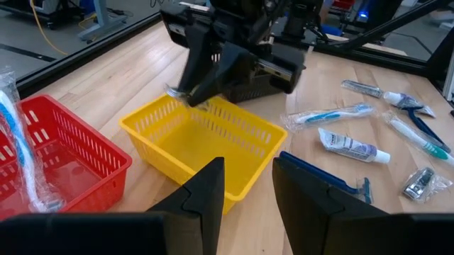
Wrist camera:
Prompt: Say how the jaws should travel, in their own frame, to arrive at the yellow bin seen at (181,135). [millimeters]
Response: left 74mm, down 58mm and forward 191mm

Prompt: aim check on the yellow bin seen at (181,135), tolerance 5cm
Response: no

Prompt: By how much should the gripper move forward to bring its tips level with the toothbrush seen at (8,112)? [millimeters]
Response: 105mm

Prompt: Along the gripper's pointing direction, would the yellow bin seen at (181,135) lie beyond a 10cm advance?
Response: yes

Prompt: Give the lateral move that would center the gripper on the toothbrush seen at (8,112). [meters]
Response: left 0.213m

